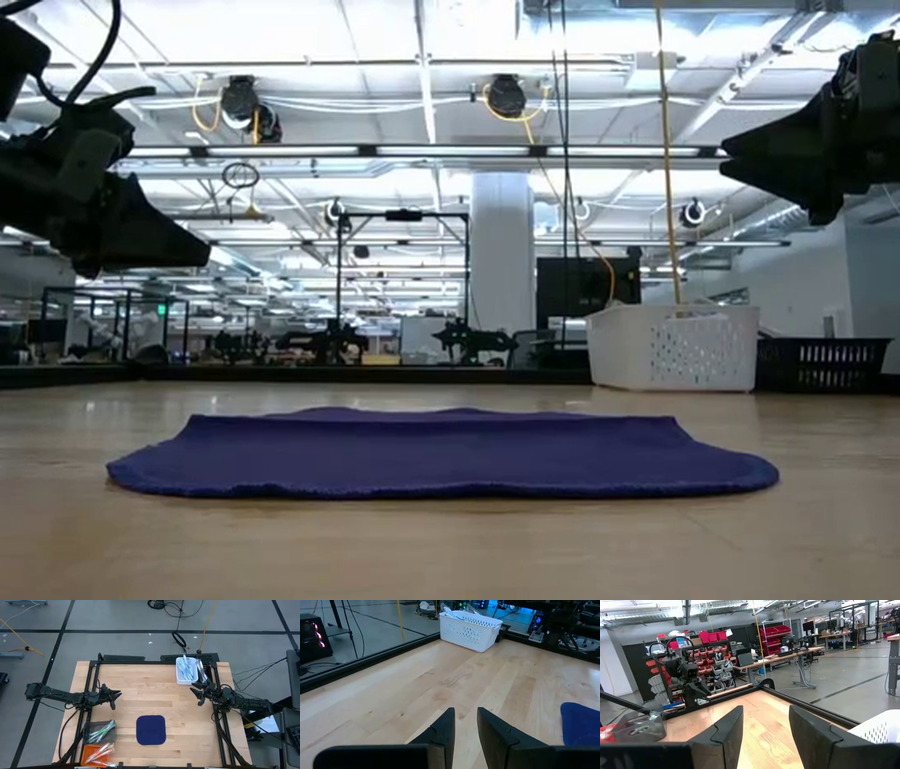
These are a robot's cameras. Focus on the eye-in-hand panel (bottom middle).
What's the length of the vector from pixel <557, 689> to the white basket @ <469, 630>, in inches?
around 11.4 inches

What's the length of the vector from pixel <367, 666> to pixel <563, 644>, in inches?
around 27.6 inches

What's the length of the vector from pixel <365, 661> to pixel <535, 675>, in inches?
around 17.2 inches

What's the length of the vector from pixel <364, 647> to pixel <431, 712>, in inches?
around 94.8 inches

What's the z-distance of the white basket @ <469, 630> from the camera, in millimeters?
around 471 millimeters

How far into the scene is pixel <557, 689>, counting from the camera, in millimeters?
around 372 millimeters

